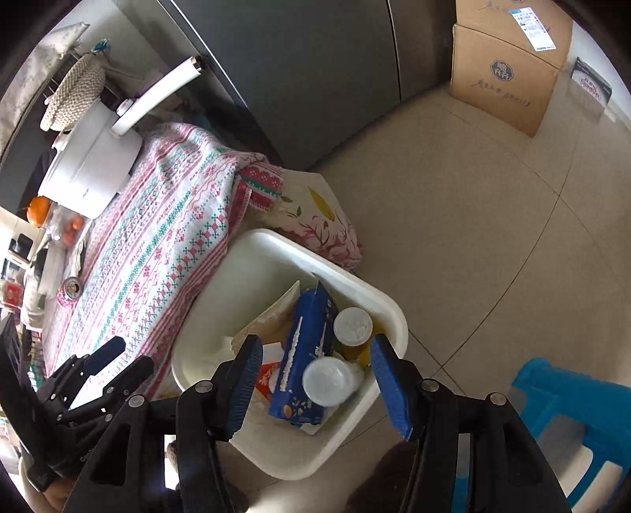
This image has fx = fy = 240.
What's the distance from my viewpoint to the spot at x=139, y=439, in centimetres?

4.6 cm

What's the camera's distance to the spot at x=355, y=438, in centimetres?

41.1 cm

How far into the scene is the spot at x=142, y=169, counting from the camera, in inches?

13.2 in

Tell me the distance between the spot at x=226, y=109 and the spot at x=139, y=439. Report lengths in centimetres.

61.7 cm

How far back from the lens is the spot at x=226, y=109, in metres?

0.444 m

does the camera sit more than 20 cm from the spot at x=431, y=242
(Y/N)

Y

